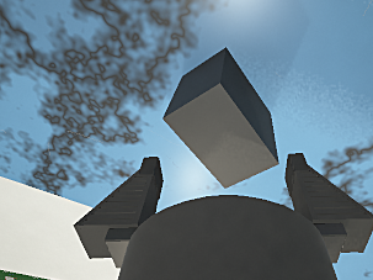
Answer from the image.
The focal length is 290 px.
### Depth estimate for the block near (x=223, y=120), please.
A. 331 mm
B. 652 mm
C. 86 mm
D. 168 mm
D

